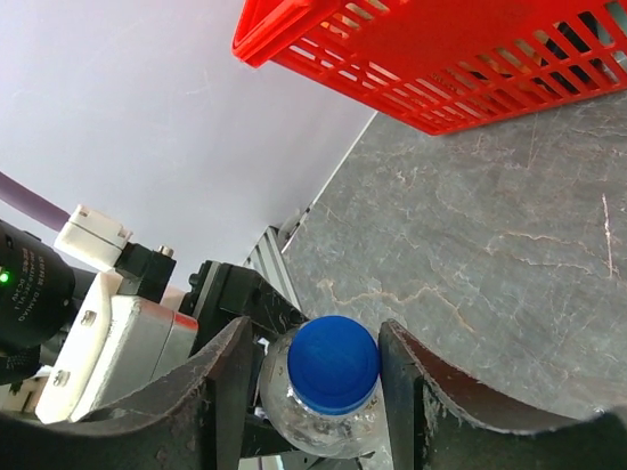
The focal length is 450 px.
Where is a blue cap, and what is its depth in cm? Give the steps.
Pixel: (334, 359)
Edges: (299, 330), (366, 397)
Span in pixels = √((366 − 299)² + (397 − 330)²) = 95 px
Actual span ≈ 3.0 cm
Distance from the camera = focal length × actual span / span in pixels = 450 × 3.0 / 95 = 14.2 cm
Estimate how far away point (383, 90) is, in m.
0.415
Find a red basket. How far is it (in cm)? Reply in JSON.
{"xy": [445, 65], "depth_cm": 35.6}
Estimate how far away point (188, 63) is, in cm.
58.2
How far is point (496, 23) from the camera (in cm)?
29.5
